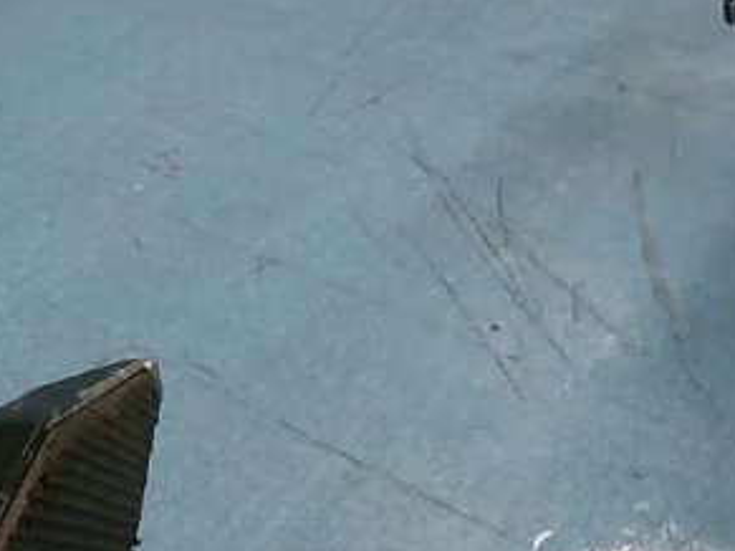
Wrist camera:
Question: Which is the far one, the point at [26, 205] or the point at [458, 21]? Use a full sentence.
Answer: Between the point at [26, 205] and the point at [458, 21], the more distant from the lens is the point at [458, 21].

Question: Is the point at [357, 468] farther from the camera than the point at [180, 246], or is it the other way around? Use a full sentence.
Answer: Seen from the camera, of the point at [357, 468] and the point at [180, 246] the further one is the point at [180, 246].

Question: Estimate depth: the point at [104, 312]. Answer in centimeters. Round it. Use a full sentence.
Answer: The point at [104, 312] appears at a camera distance of 20 centimetres.

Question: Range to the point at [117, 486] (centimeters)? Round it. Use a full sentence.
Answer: In this image, the depth of the point at [117, 486] is roughly 10 centimetres.

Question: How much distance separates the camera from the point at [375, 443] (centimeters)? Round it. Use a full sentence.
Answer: The point at [375, 443] has a depth from the camera of 17 centimetres.

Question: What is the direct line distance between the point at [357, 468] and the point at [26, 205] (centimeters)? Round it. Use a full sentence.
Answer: The point at [357, 468] and the point at [26, 205] are 11 centimetres apart.

